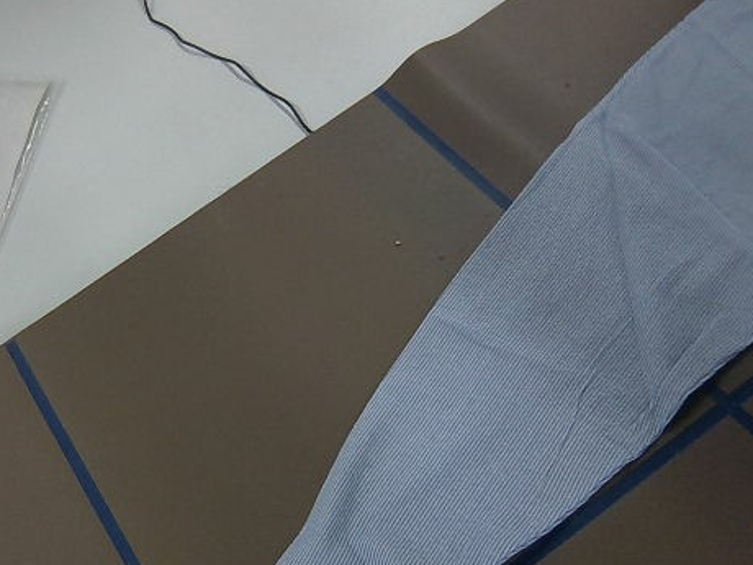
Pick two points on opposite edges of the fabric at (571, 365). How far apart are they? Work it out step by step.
Actual size ≈ 18.8 cm
Edges: (466, 265), (651, 441)
Size in pixels = √((651 - 466)² + (441 - 265)²) = 255 px
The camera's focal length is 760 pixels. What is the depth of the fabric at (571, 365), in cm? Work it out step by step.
Depth = focal length × actual size / size in pixels = 760 × 18.8 / 255 = 56.0 cm
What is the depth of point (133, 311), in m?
0.650
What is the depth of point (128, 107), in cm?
90.1
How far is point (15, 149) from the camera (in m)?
0.904
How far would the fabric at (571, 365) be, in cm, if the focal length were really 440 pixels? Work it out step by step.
Depth = focal length × actual size / size in pixels = 440 × 18.8 / 255 = 32.4 cm
